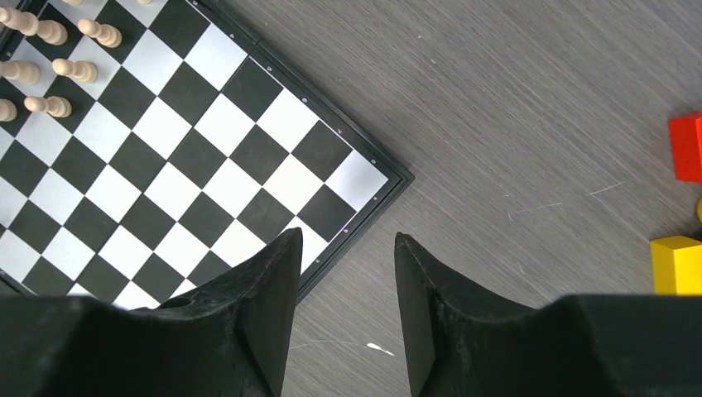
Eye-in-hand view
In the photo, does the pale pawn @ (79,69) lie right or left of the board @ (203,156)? left
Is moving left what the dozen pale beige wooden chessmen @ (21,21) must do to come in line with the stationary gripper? no
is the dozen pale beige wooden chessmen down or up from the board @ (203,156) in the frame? up
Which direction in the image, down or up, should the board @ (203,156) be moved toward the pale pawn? up
